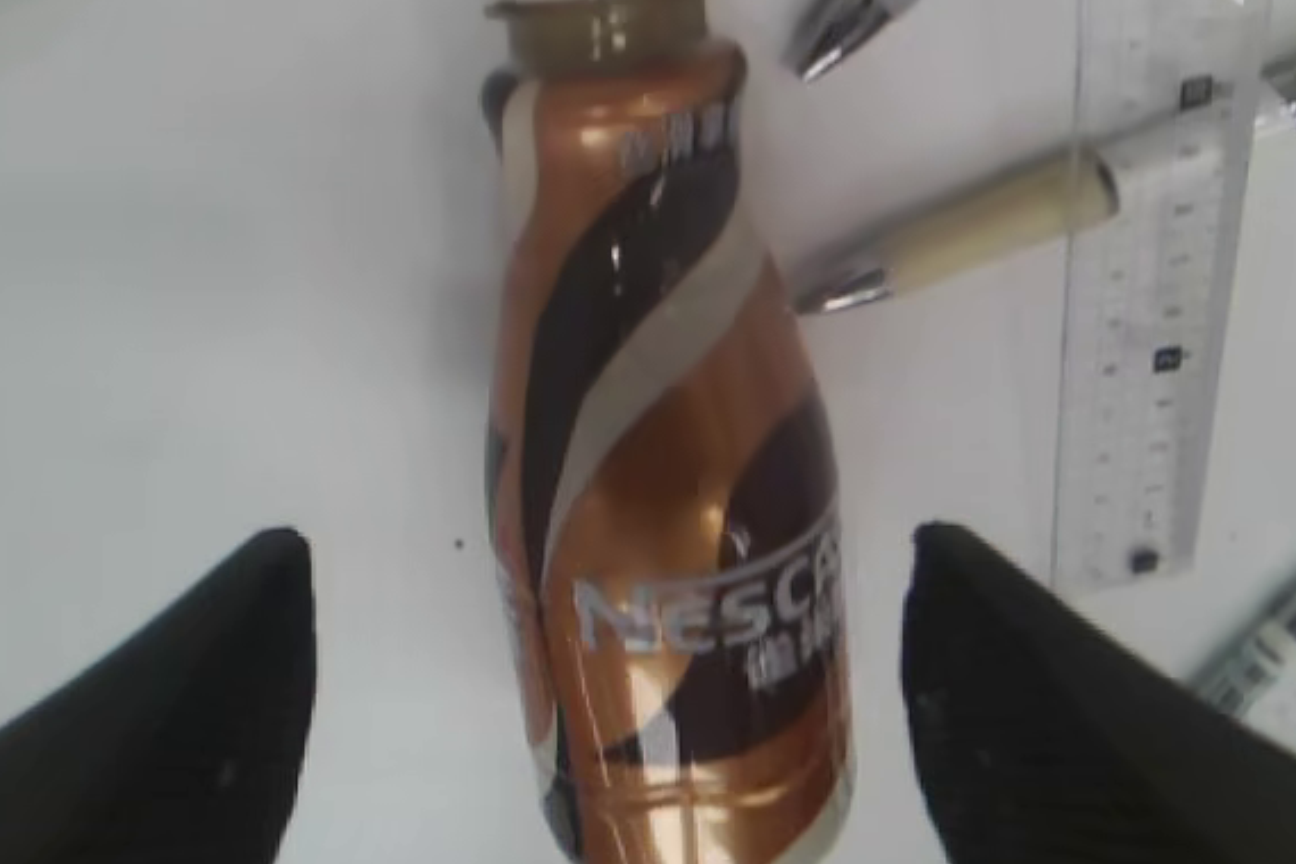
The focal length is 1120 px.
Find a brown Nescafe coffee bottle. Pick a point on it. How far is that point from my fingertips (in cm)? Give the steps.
Where the fingertips would meet: at (612, 608), depth ≈ 12.0 cm
Brown Nescafe coffee bottle: at (667, 533), depth ≈ 15.7 cm
Forward = object depth - fingertip depth = 15.7 - 12.0 = 3.7 cm
Right of the fingertips ≈ 0.8 cm
Down from the fingertips ≈ -0.1 cm
Distance = √(forward² + right² + down²) = √(3.7² + 0.8² + (-0.1)²) = 3.8 cm
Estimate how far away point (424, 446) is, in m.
0.212
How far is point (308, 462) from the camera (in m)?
0.212
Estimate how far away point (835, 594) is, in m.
0.177
